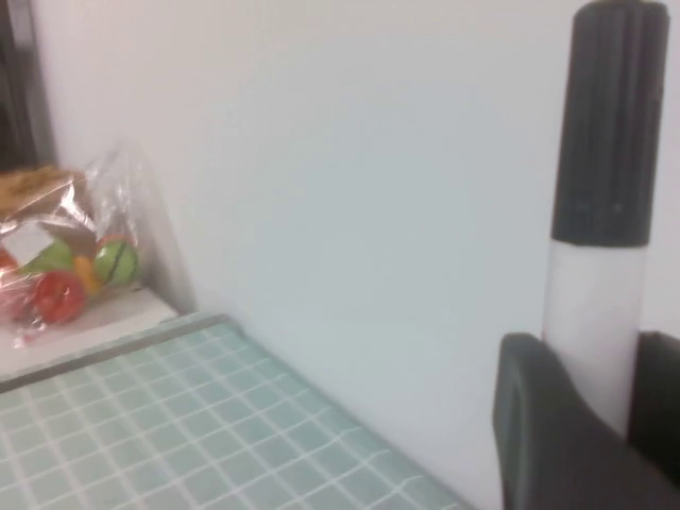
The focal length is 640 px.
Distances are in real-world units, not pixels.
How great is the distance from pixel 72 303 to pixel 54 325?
1.65 inches

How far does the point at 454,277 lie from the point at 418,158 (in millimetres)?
101

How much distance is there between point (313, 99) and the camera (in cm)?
62.9

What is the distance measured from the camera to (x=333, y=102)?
60.3cm

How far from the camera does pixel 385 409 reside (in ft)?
2.133

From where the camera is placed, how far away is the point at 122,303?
1070mm

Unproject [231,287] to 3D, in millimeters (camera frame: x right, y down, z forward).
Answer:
(-143, 37, 914)

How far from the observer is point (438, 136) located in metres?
0.497

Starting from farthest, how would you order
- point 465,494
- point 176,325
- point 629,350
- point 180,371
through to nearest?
point 176,325, point 180,371, point 465,494, point 629,350

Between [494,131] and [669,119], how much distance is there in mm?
126

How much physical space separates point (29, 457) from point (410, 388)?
0.395 m

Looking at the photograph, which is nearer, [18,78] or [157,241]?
[157,241]

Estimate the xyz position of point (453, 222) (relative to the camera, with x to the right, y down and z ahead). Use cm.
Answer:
(9.6, -3.1, 50.5)

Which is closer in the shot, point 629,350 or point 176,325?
point 629,350

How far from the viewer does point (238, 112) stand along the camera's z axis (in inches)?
30.29

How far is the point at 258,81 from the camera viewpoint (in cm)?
71.1

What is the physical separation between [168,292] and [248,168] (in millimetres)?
436

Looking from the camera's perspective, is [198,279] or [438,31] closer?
[438,31]

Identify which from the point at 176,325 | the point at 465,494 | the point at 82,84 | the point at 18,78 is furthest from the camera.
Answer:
the point at 18,78

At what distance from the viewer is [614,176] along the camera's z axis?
3.99 inches

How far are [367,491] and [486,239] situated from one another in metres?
0.268

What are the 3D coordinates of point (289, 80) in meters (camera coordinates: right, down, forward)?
(-0.043, -0.186, 0.659)

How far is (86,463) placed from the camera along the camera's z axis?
0.647 m
